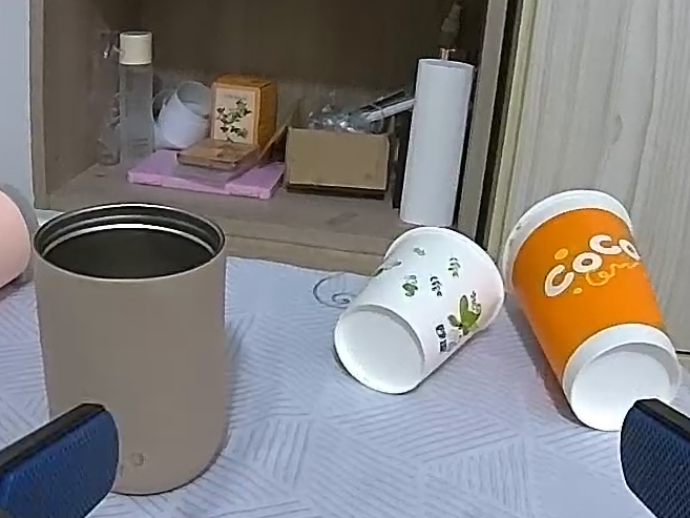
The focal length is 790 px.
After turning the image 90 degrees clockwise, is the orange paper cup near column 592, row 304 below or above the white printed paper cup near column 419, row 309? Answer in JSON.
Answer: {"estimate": "below"}
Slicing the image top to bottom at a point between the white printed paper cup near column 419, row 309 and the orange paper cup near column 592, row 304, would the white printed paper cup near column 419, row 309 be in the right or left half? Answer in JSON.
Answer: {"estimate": "left"}
